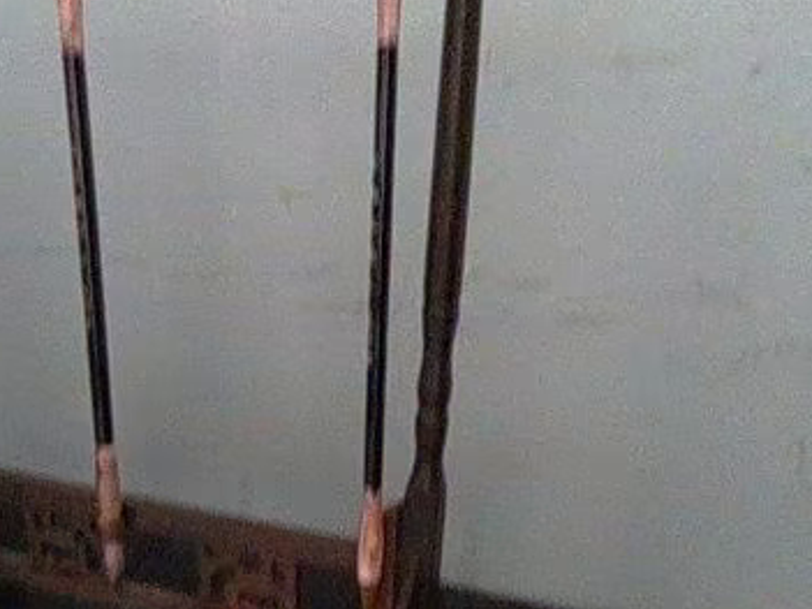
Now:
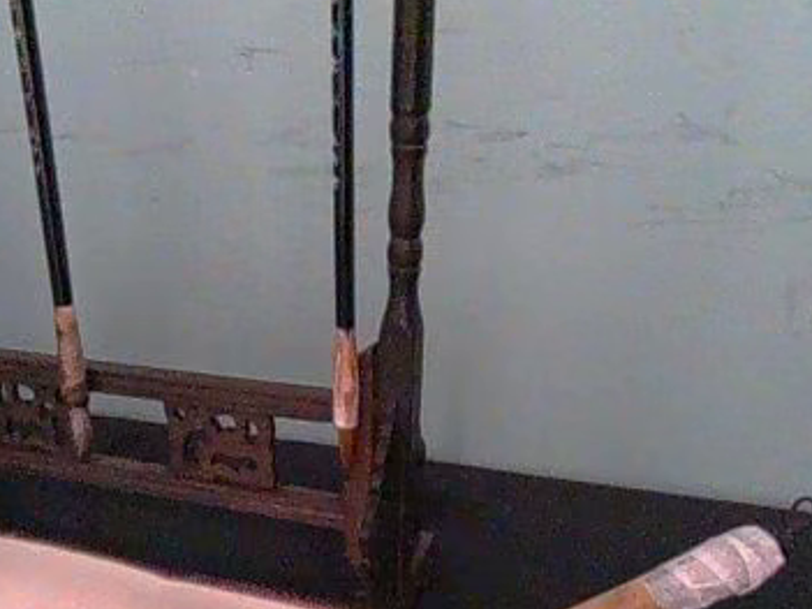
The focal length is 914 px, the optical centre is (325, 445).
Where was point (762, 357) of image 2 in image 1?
[773, 506]
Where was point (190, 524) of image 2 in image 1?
out of view
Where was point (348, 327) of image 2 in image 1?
[375, 485]
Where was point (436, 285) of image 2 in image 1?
[458, 420]
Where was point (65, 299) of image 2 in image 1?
[106, 436]
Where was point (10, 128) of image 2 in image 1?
[61, 252]
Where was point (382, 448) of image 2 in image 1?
[403, 601]
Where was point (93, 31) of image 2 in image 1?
[142, 167]
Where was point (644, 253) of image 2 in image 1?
[660, 402]
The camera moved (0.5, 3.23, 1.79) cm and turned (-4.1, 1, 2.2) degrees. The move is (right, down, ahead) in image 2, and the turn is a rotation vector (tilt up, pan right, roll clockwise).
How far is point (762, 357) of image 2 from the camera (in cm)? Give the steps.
Match in image 1: (773, 506)
Lens distortion: small
With the camera's turn undone = (773, 506) rotated by (4.1, -1, -2.2) degrees = (753, 424)
Disparity in y = 424 - 357 = 67 px
Pixels from centre = 424 - 445 = -21 px
Depth = (focal length * move down - pixels from centre * move ahead) / disparity = (914 * 3.23 - (-21) * 1.79) / 67 = (2952.22 - (-37.59)) / 67 = 2989.81 / 67 = 44.6 cm
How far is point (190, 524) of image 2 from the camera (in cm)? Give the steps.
Match in image 1: out of view, so can't triangulate
Depth by eye ≈ 46.8 cm
